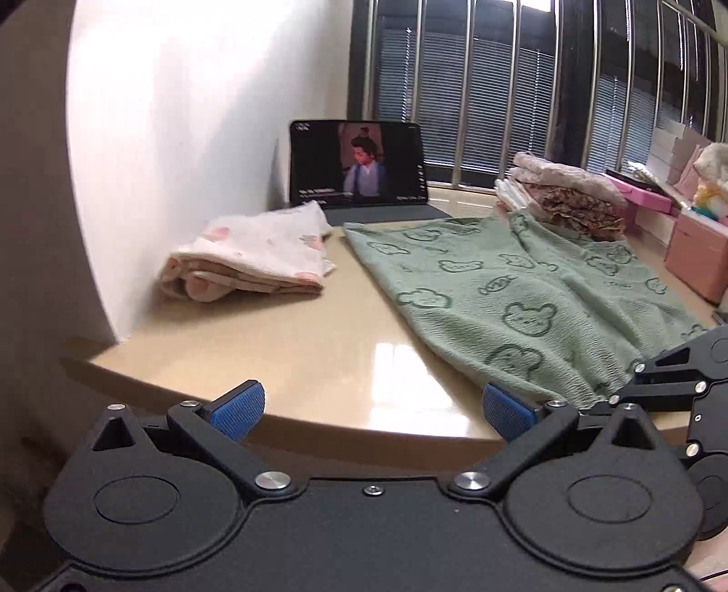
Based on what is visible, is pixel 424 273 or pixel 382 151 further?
pixel 382 151

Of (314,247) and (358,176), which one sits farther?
(358,176)

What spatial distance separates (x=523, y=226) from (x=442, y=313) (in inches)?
13.23

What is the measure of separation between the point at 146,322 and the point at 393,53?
0.92m

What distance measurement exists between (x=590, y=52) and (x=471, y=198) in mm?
643

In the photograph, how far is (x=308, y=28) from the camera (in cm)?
56.8

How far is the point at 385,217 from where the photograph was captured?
2.030 ft

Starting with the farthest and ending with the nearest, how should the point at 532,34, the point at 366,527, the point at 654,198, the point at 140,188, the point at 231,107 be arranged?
the point at 532,34 > the point at 654,198 > the point at 231,107 > the point at 140,188 > the point at 366,527

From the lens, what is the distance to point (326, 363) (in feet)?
0.92

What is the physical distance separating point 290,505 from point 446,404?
21.3 cm

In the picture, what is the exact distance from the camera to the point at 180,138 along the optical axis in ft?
1.01

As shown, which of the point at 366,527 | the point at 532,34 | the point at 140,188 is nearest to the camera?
the point at 366,527

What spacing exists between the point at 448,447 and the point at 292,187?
55.0 cm

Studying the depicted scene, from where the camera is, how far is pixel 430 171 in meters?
0.93

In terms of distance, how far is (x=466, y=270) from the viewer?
435mm

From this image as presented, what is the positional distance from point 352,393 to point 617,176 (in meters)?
0.91

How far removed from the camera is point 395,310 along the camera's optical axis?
1.176 ft

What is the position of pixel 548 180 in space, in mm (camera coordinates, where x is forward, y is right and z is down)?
(576, 343, -239)

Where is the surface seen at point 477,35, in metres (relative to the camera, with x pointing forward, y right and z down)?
(0.715, 0.297, -0.758)

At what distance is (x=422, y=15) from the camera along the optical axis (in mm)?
679

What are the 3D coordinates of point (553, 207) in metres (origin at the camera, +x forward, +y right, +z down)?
(0.590, 0.356, -0.186)

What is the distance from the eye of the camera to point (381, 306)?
36.1cm

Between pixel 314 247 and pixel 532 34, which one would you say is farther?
pixel 532 34
